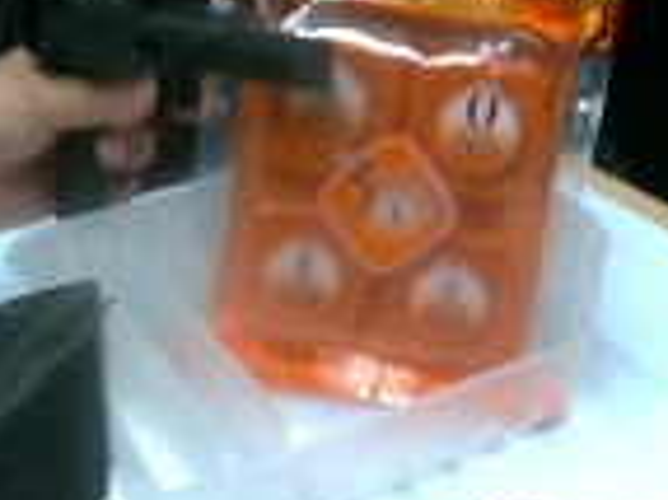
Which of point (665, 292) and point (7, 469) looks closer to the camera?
point (7, 469)

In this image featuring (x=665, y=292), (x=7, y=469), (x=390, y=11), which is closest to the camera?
(x=7, y=469)

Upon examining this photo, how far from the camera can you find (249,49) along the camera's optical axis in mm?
423

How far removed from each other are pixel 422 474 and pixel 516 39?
0.19m

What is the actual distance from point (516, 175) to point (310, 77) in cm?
10.2

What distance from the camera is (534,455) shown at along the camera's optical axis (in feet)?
1.47

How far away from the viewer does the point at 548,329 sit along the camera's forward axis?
18.84 inches

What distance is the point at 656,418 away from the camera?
1.543ft

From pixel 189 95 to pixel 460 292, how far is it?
0.500ft

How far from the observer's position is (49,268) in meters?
0.44

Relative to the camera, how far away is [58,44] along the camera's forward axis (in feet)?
1.38

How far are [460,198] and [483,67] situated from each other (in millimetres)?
58

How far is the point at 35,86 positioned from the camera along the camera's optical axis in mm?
433

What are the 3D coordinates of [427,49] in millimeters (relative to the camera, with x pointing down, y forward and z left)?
(-88, 450, -42)

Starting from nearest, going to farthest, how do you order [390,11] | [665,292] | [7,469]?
[7,469] < [390,11] < [665,292]

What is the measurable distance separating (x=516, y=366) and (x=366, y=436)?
0.07 metres

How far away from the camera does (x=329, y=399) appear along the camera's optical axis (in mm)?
483

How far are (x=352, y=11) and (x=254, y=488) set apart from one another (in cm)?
21.1

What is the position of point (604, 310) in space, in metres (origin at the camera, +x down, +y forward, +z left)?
(0.034, 0.551, -0.149)

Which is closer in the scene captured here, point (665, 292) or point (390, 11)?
point (390, 11)

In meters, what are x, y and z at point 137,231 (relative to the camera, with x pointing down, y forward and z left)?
(-0.008, 0.471, 0.089)

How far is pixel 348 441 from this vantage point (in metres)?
0.39
